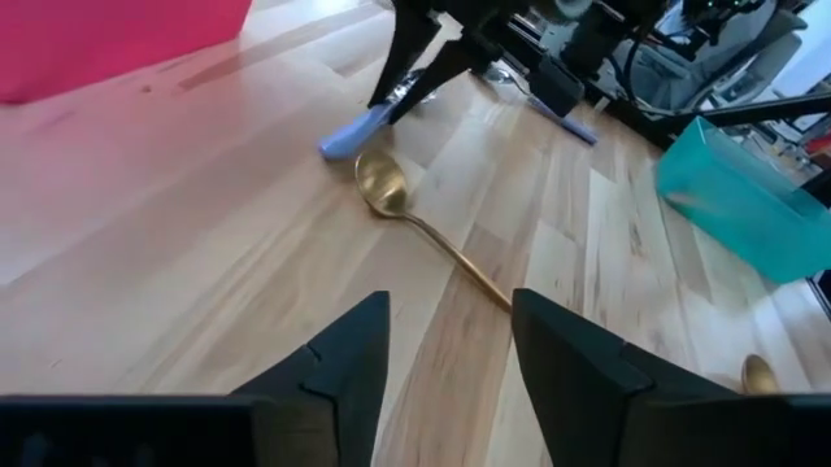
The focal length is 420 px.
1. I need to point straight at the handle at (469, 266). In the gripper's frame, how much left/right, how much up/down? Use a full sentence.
Move the gripper 0.018 m to the right and 0.040 m down.
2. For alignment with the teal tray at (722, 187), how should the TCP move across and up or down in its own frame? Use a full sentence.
The gripper should go 0.293 m to the right and 0.040 m down.
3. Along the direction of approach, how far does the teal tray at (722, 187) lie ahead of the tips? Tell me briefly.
That'd be 0.314 m.
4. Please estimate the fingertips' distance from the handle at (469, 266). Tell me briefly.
About 0.127 m straight-line.
